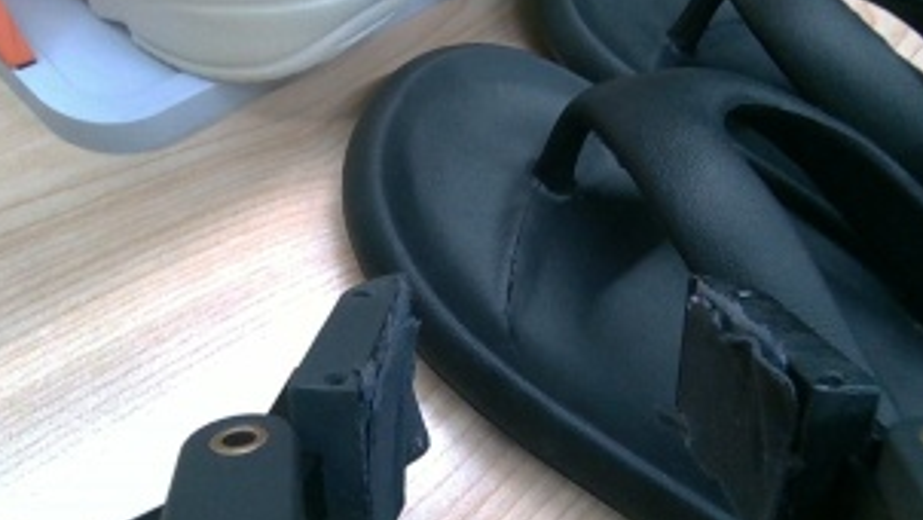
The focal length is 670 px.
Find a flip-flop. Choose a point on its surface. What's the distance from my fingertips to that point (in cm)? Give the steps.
Where the fingertips would meet: pixel (542, 329), depth: about 11.2 cm
Flip-flop: pixel (548, 246), depth: about 18.5 cm
Ahead = object depth - fingertip depth = 18.5 - 11.2 = 7.3 cm
Right of the fingertips: about 0.8 cm
Down from the fingertips: about -2.2 cm
Total distance = sqrt(ahead^2 + right^2 + down^2) = sqrt(7.3^2 + 0.8^2 + (-2.2)^2) = 7.7 cm
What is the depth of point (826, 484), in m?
0.076
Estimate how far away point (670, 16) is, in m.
0.237
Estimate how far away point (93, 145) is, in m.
0.179
